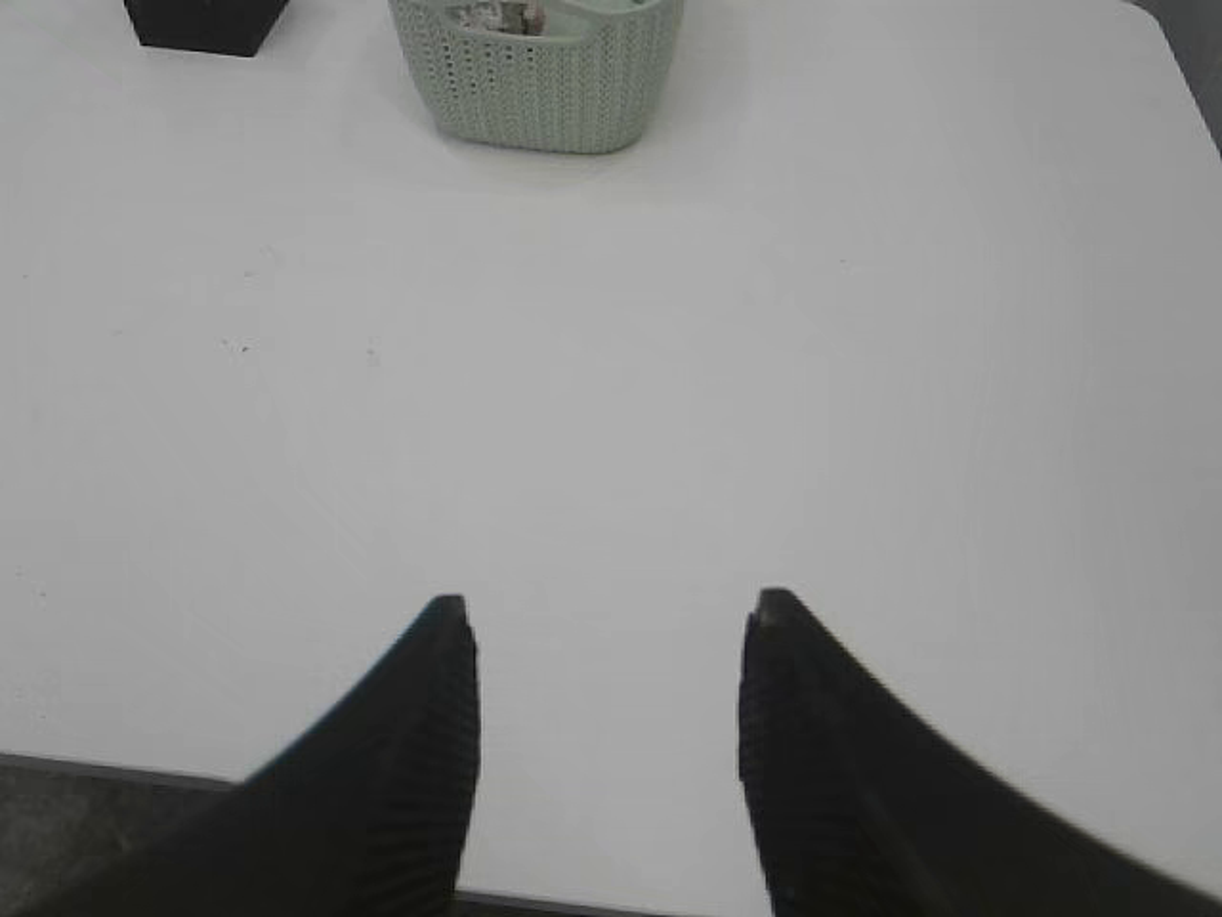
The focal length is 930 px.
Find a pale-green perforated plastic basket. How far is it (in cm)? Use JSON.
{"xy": [575, 86], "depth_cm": 47.8}
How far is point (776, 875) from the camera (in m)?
0.10
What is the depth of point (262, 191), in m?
0.50
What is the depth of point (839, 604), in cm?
36.6
